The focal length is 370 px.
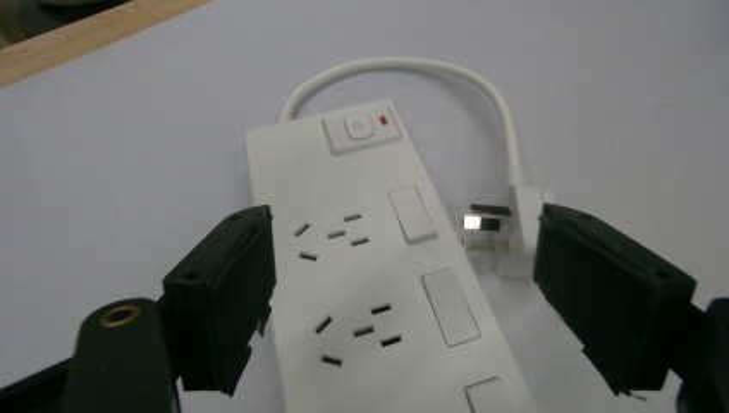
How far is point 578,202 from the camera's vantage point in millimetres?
202

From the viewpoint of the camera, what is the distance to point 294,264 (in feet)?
0.526

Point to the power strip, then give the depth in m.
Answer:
(370, 284), 0.154 m

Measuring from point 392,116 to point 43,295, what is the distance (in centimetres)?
19.8

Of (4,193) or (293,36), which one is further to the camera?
(293,36)

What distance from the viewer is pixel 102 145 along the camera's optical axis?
0.764ft

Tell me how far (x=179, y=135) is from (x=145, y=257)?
8.4 cm

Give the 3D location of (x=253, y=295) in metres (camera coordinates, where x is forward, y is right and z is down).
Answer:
(0.084, -0.025, 0.020)

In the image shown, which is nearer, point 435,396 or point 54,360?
point 435,396

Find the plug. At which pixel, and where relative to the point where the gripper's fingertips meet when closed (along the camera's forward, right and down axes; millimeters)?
[506,228], offset (58, 55, 2)

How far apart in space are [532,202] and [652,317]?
0.101m

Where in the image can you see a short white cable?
[413, 64]

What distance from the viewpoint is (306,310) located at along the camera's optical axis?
14.9 cm

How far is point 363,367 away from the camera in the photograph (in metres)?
0.138

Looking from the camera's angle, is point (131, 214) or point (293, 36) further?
point (293, 36)

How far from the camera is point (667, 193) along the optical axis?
203 millimetres

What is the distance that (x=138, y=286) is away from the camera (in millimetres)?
183

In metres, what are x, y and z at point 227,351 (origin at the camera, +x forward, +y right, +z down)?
(0.073, -0.027, 0.028)

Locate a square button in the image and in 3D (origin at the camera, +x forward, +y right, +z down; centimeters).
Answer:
[356,129], at (19.7, -0.4, -4.1)

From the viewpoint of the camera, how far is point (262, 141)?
0.649 ft

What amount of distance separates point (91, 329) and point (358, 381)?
95 millimetres
